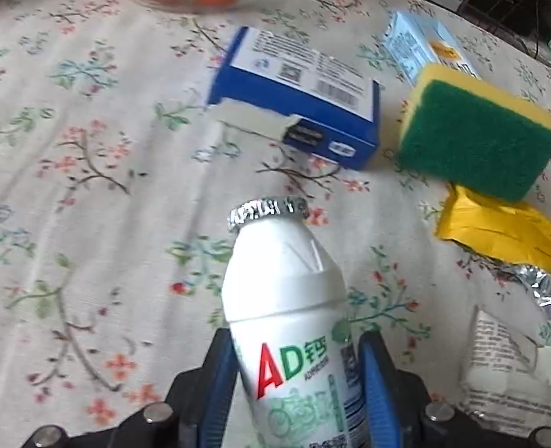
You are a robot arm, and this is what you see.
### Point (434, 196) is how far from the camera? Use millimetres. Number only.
211

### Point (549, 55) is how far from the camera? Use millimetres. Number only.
695

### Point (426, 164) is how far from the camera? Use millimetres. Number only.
200

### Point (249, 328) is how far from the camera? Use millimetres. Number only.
99

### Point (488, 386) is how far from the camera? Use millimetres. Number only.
152

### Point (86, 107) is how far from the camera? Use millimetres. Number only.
183

